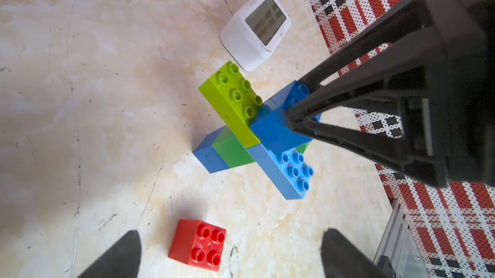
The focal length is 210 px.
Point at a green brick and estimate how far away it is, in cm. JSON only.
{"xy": [228, 92], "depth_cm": 16.6}
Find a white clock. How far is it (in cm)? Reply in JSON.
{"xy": [254, 32], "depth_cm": 30.1}
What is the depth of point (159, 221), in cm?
19.9
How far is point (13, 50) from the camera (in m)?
0.168
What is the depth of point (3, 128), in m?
0.152
